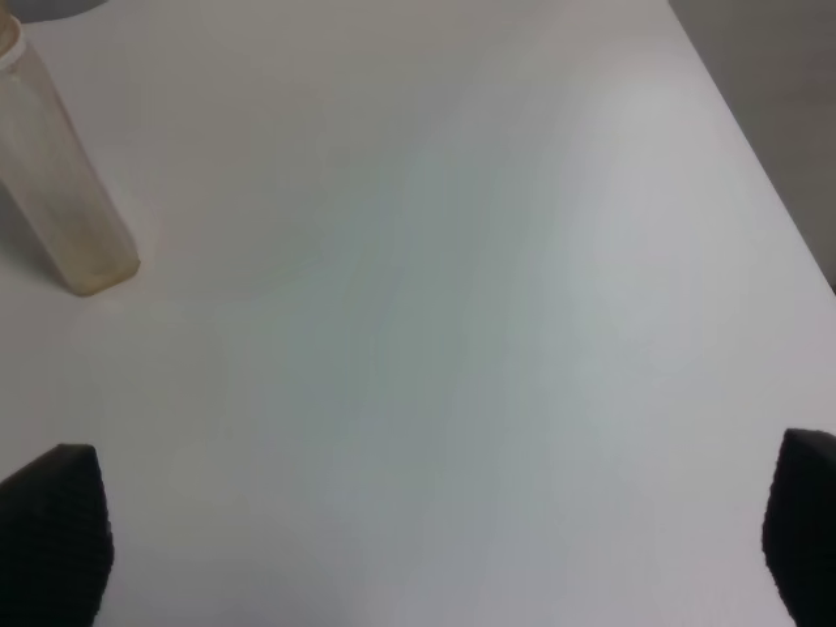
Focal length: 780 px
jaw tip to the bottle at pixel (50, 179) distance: 397mm
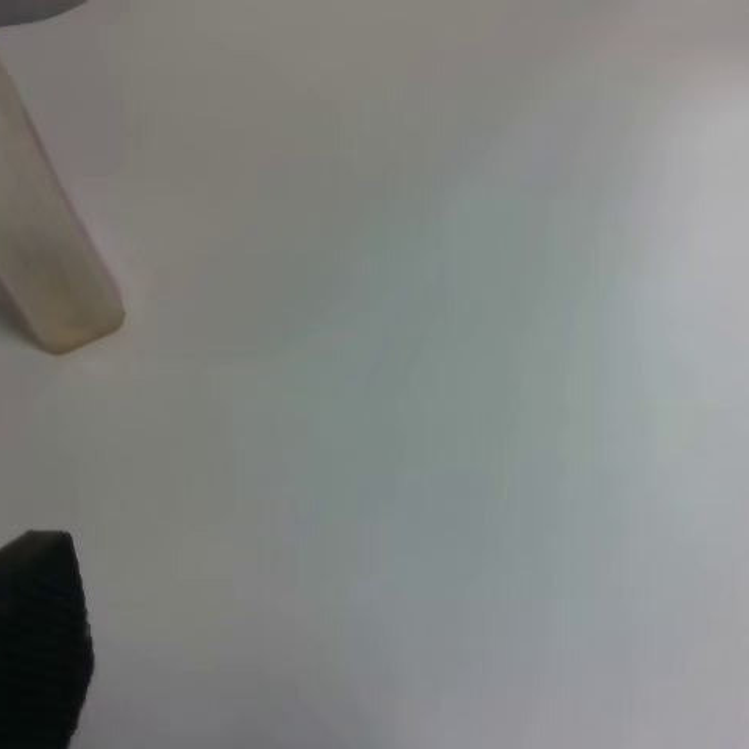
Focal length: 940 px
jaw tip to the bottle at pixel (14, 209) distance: 396mm
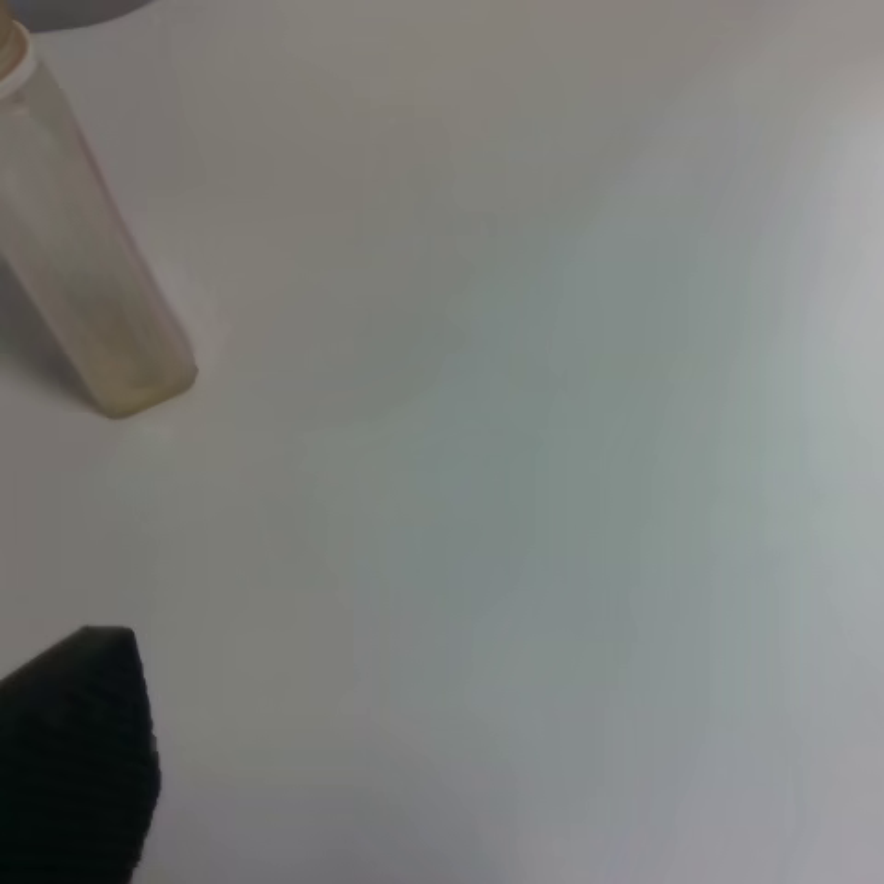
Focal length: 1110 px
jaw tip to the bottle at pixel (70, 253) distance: 397mm
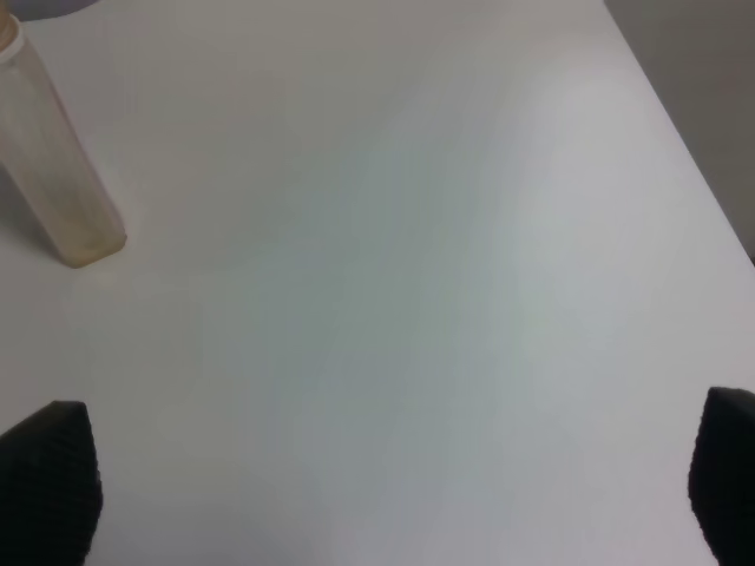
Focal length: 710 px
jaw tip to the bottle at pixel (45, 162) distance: 397mm
